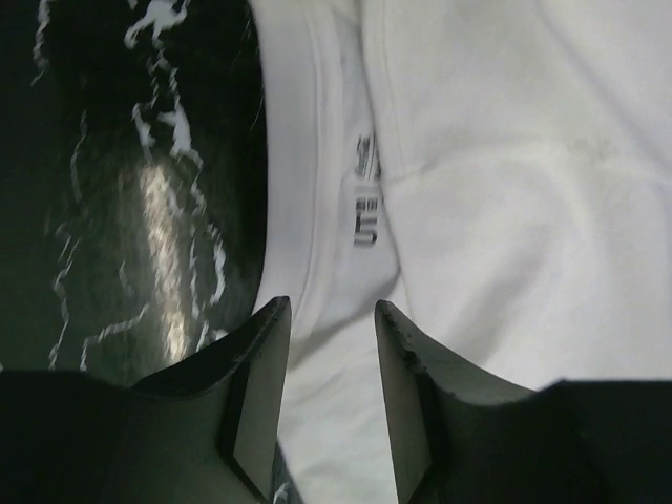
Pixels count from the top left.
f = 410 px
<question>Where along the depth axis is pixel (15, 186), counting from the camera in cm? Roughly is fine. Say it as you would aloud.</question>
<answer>fifteen centimetres</answer>
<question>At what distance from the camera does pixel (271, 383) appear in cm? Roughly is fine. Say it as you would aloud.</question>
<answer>eleven centimetres</answer>
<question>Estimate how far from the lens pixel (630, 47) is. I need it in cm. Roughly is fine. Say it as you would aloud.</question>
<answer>seventeen centimetres</answer>
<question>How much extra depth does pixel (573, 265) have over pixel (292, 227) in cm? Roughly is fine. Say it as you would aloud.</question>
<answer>three centimetres</answer>
